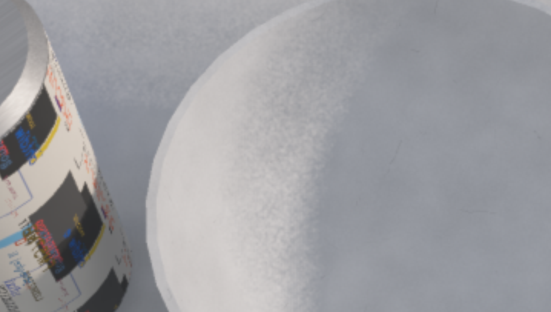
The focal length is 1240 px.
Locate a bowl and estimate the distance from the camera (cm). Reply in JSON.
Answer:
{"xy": [424, 223], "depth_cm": 43.0}

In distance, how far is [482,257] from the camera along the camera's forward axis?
42.0 centimetres

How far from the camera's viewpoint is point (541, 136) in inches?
16.44

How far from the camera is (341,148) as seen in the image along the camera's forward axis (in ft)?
1.418

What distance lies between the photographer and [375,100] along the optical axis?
43.0 cm

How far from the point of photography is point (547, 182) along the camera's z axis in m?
0.418

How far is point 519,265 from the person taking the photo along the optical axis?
0.416 meters

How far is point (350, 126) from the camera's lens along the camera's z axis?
431 millimetres

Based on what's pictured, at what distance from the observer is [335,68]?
0.421 metres
